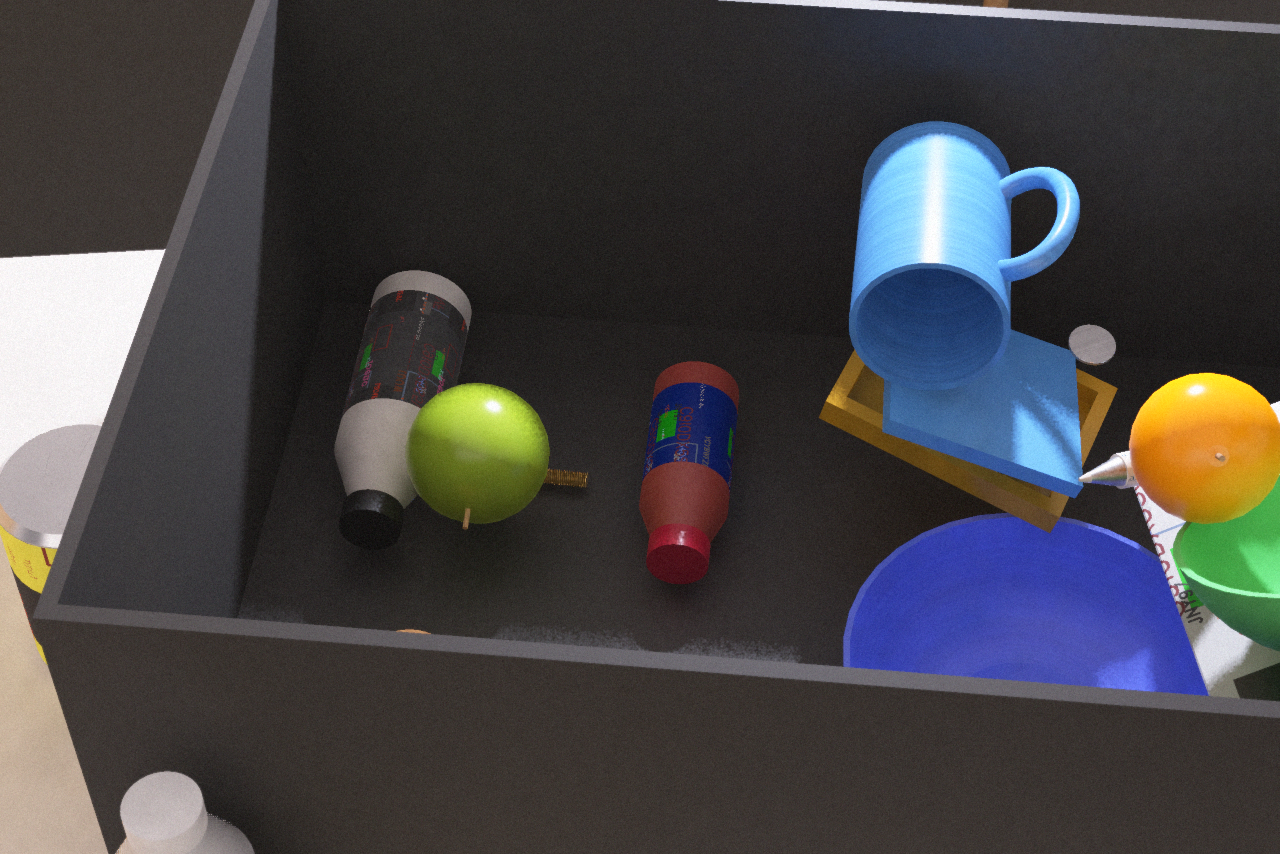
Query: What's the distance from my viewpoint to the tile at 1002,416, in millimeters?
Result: approx. 1028 mm
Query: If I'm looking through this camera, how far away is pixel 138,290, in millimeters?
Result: approx. 1237 mm
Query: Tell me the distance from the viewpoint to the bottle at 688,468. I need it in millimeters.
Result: approx. 1084 mm
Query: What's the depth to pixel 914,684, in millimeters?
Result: approx. 782 mm
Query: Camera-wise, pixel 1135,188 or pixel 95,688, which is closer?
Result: pixel 95,688
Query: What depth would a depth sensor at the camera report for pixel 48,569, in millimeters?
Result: approx. 985 mm
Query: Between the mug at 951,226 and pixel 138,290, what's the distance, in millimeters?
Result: approx. 484 mm
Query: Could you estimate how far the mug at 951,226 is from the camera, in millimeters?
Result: approx. 992 mm
